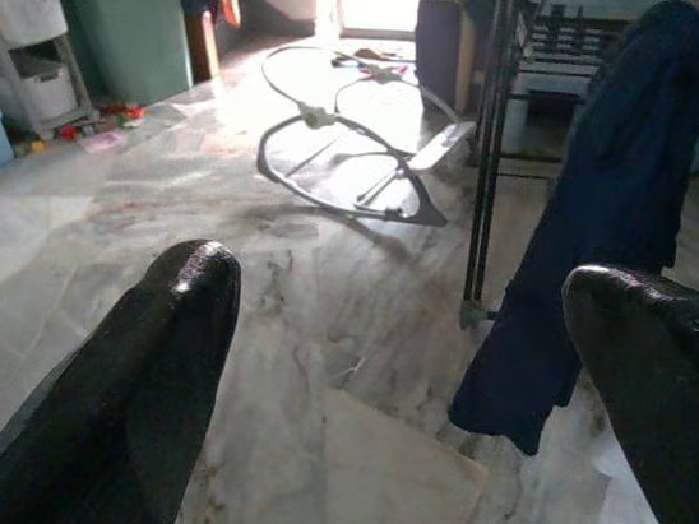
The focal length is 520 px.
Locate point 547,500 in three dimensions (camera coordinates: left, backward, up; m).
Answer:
(-0.329, -0.857, -0.394)

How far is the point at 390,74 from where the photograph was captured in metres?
1.605

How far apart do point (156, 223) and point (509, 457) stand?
1.099 meters

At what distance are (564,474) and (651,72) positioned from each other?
73.4 centimetres

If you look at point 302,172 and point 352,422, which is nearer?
point 352,422

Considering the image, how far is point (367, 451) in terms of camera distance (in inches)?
36.71

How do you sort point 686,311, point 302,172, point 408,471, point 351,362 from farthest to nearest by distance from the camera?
point 302,172 → point 351,362 → point 408,471 → point 686,311

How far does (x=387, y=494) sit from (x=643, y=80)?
0.735 metres

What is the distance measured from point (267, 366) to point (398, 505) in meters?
0.382

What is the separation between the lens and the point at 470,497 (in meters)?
0.865

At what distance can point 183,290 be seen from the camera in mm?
80

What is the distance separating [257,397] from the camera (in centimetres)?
102.6

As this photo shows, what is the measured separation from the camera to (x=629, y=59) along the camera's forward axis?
0.394 m

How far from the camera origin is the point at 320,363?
1085 millimetres

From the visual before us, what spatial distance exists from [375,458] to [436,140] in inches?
36.81

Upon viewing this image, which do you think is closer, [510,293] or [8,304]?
[510,293]

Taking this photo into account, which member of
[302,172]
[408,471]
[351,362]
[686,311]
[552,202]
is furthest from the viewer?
[302,172]

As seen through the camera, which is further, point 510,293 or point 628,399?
point 510,293

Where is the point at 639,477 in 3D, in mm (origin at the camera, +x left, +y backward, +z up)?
(-44, -79, -33)

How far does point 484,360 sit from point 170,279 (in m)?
0.544

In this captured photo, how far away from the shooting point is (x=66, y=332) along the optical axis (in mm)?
1173

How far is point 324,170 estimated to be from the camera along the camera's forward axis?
1711mm

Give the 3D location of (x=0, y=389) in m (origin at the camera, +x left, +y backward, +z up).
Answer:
(0.677, -1.057, -0.247)
